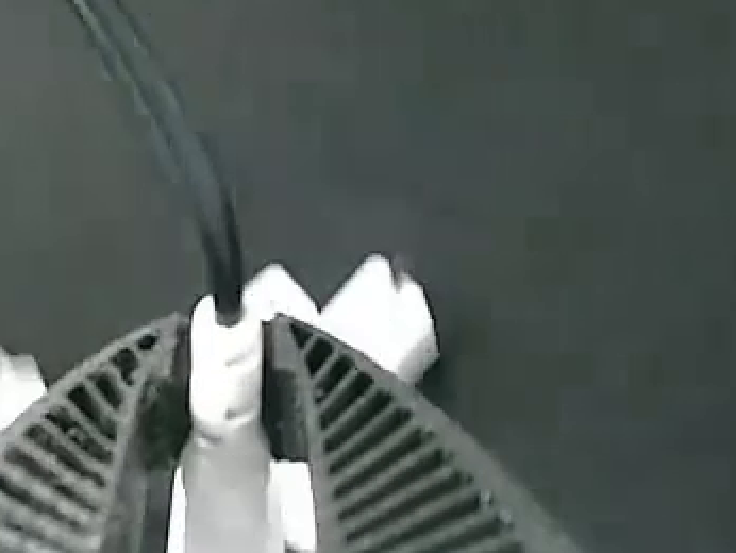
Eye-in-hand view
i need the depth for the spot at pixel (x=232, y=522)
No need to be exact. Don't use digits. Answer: Thirteen centimetres.
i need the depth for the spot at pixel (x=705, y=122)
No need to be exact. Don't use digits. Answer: Thirty-five centimetres.
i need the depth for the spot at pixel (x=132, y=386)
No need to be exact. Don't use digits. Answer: Eleven centimetres.
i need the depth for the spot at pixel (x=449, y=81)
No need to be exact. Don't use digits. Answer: Thirty-six centimetres.
